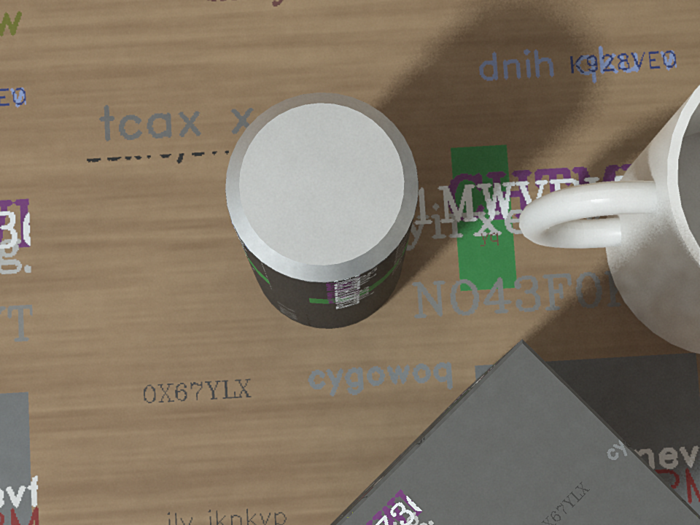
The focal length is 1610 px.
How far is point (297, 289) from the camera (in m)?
0.46
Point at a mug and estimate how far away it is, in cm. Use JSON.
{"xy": [645, 240], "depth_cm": 50.2}
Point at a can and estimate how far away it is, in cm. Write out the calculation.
Pixel: (323, 206)
Edges: (225, 187), (411, 230)
Apparent span = √((411 - 225)² + (230 - 187)²) = 191 px
Physical span ≈ 5.2 cm
Distance from the camera = focal length · physical span / apparent span = 1610 · 5.2 / 191 = 43.8 cm
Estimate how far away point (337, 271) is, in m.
0.44
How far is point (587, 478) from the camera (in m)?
0.36
